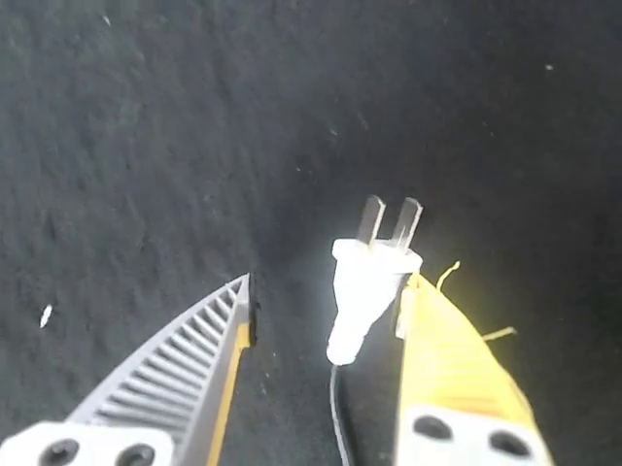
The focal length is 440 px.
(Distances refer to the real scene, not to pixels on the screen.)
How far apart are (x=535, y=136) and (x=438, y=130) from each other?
24 mm

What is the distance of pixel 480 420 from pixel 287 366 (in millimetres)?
63

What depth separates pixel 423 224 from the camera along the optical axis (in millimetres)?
117

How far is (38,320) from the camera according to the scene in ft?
0.436

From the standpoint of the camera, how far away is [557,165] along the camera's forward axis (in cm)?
11.1

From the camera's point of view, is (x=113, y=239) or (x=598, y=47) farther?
(x=113, y=239)

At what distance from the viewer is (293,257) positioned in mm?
121

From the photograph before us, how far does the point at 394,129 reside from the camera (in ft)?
0.371

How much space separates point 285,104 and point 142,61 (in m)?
0.039

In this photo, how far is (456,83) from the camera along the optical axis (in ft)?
0.360

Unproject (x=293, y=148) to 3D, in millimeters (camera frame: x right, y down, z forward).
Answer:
(-2, -21, 116)

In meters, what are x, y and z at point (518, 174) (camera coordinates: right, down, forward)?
(0.055, -0.014, 0.112)

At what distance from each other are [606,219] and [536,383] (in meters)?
0.048

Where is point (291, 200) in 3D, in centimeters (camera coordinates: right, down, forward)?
(-0.2, -0.7, 11.9)

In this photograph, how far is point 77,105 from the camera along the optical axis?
0.392 feet

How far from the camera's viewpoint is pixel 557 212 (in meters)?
0.113

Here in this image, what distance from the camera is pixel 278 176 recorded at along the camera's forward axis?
0.388 feet

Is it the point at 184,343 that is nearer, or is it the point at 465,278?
the point at 184,343

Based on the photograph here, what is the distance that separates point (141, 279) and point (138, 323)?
0.014m

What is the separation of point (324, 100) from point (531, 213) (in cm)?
6.0
